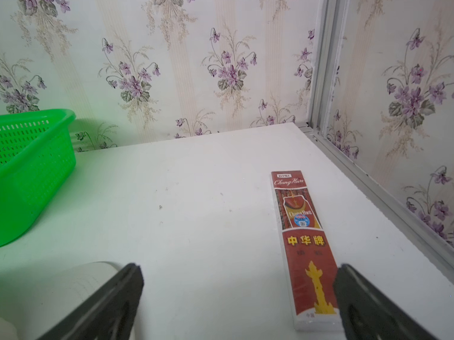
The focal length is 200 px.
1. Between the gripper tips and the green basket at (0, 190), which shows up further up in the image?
The green basket at (0, 190).
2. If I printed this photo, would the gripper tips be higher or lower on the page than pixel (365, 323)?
Higher.
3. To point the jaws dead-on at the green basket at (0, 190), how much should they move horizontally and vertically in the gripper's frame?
Left 10.6 inches, then down 1.7 inches.
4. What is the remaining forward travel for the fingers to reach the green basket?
5.0 inches.
